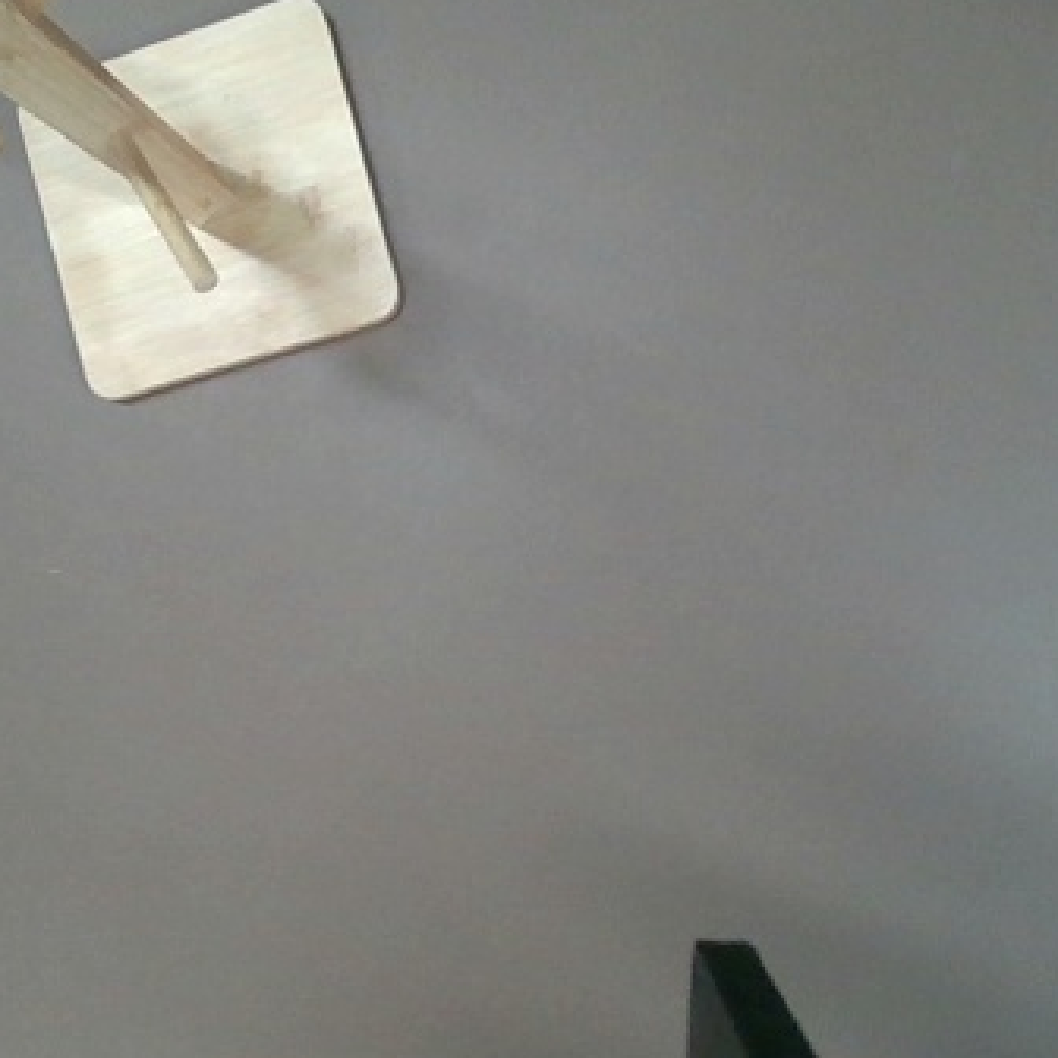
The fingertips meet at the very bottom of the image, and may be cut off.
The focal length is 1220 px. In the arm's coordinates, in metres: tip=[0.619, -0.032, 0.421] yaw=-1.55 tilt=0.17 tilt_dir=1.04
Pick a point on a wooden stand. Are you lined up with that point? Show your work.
Wooden stand: at (196, 162)
Spot straight below the gripper: (514, 673)
Error right in the image ≈ -0.132 m
Error up in the image ≈ 0.233 m
Image right, in the arm's axes = (cos(yaw), sin(yaw)) = (cos(-1.55), sin(-1.55)) = (0.021, -1.000)
Image up, in the arm's axes = (-sin(yaw), cos(yaw)) = (1.000, 0.021)
Move = error right * image right + error up * image up = -0.132 * (0.021, -1.000) + 0.233 * (1.000, 0.021) = (0.230, 0.137) m
Goal = tip + move = (0.619, -0.032) + (0.230, 0.137) = (0.849, 0.105) m
Distance to move = sqrt(0.230^2 + 0.137^2) = 0.268 m
Lined up (within 0.02 m)? 0.268 >= 0.02, so no
